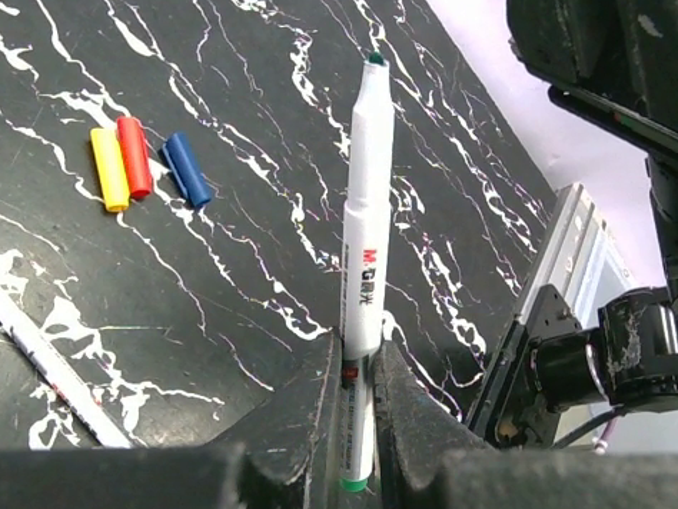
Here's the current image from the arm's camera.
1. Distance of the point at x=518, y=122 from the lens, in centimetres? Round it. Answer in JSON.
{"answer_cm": 65}
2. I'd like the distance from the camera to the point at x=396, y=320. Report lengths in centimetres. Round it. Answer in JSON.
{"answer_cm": 40}
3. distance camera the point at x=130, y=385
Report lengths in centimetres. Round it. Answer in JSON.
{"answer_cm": 27}
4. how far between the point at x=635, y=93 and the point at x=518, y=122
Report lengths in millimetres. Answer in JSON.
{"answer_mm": 546}
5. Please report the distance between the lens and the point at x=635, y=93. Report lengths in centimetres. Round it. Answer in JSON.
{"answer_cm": 13}
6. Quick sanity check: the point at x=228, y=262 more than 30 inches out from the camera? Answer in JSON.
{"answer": false}
